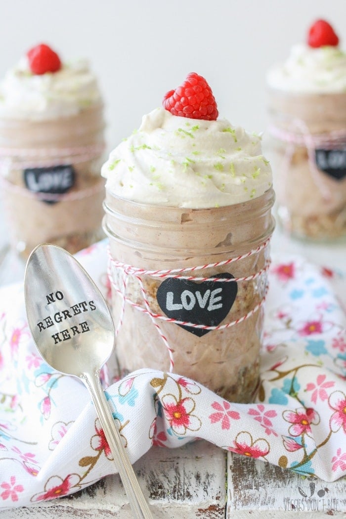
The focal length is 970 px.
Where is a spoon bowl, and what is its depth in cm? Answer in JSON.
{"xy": [66, 312], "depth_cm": 44.4}
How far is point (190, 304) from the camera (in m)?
0.422
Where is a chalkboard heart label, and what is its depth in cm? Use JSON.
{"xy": [196, 301], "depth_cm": 42.2}
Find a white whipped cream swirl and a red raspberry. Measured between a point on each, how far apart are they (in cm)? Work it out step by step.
White whipped cream swirl: pixel (187, 164), depth: about 40.7 cm
Red raspberry: pixel (192, 100), depth: about 42.3 cm
Gap across the image: about 3.0 cm
Depth gap = 42.3 - 40.7 = 1.6 cm
Distance = sqrt(gap across the image^2 + depth gap^2) = sqrt(3.0^2 + 1.6^2) = 3.4 cm
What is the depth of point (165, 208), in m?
0.406
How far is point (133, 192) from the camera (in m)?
0.410
